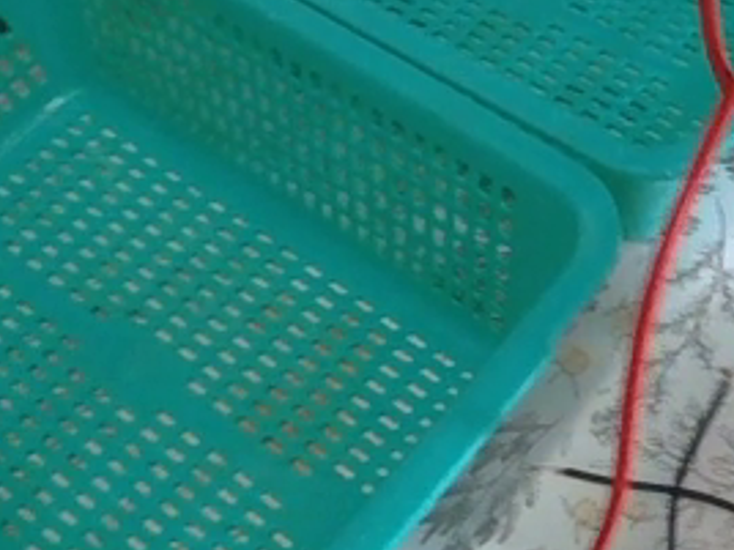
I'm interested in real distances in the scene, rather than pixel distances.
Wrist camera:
(1) how far apart the spot at 606,310 and the spot at 223,307
No need to be exact. Tell me briefly.
Solution: Roughly 7 inches in a straight line.
(2) Quick one: depth of the spot at 288,425? No need to be exact. Tell me briefly.
Solution: I'd estimate 18 inches.
(3) What distance separates the spot at 288,425 from the spot at 160,9? No need to be exact. Tell me briefly.
Solution: About 7 inches apart.
(4) camera to the spot at 606,310 distance pls
No need to be exact. Tell me briefly.
Solution: Looks like 18 inches.
(5) How far does the camera sit from the spot at 160,9? No need to be exact. Tell me briefly.
Solution: Somewhere near 19 inches.
